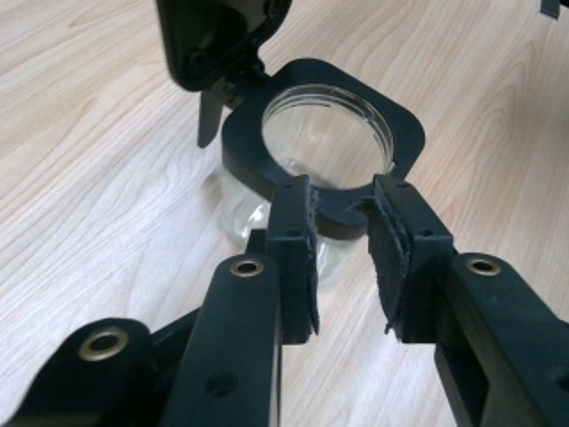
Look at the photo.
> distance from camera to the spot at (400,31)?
13.5 inches.
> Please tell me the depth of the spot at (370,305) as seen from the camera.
8.5 inches.
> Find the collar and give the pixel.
(242,146)
